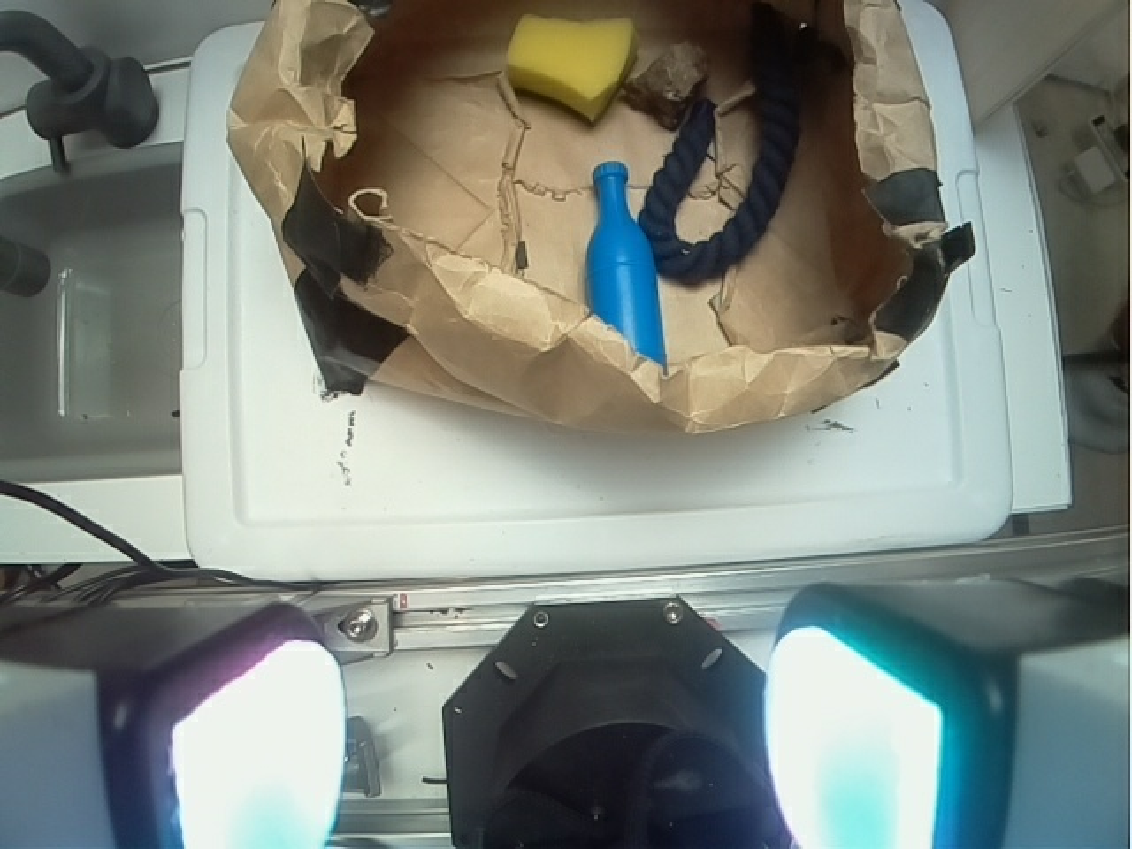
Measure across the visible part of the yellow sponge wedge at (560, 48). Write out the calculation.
Actual span ≈ 5.7 cm
Edge pixels: (515, 29), (624, 76)
Span in the image = √((624 − 515)² + (76 − 29)²) = 119 px
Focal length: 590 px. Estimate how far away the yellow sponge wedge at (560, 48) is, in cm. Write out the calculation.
Distance from the camera = focal length × actual span ÷ span in the image = 590 × 5.7 ÷ 119 = 28.3 cm
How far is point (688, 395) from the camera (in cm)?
19.3
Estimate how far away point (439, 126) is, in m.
0.29
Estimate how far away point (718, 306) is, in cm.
28.5
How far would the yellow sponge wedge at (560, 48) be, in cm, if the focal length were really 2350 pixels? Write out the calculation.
Distance from the camera = focal length × actual span ÷ span in the image = 2350 × 5.7 ÷ 119 = 112.6 cm
